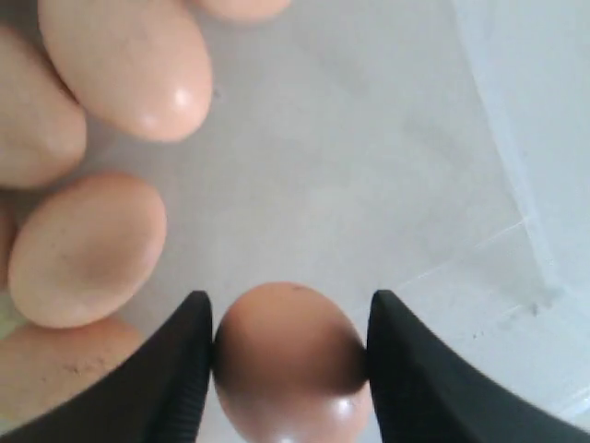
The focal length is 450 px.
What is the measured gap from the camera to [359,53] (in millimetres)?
185

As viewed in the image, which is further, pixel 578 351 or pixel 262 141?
pixel 578 351

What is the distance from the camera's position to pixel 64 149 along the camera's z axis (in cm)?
14.9

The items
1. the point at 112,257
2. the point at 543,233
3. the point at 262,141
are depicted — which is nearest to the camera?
the point at 112,257

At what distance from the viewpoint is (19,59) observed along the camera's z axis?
0.14 m

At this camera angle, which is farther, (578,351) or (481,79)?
(578,351)

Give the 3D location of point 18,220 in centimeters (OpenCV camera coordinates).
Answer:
(-10.4, 0.6, 17.4)

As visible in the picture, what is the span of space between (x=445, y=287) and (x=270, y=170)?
10.3 cm

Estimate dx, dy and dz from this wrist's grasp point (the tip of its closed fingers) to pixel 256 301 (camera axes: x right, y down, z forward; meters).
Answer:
(-0.008, -0.008, -0.010)

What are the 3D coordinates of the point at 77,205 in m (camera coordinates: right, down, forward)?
(-0.072, 0.001, 0.154)

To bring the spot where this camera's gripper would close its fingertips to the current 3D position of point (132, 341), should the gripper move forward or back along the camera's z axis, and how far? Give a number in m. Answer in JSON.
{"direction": "forward", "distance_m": 0.047}

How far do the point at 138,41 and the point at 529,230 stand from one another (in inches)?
7.48

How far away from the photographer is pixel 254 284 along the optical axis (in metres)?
0.20

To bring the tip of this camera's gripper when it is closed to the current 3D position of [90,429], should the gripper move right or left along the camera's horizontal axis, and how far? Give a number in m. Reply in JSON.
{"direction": "left", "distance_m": 0.028}

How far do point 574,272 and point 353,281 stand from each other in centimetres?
11.3

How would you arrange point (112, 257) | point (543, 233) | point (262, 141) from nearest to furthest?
point (112, 257) → point (262, 141) → point (543, 233)

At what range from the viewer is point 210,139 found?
185mm

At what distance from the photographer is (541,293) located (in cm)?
22.9

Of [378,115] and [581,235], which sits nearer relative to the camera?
[378,115]

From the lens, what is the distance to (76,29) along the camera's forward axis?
5.11 inches

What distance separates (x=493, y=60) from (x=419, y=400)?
0.16 meters

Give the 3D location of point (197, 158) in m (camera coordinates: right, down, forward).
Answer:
(-0.039, -0.018, 0.186)

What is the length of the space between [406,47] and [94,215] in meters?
0.14

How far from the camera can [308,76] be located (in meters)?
0.18

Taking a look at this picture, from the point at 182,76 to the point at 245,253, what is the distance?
8.5 cm

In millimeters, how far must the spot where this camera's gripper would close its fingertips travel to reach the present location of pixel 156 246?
62

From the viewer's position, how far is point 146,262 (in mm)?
154
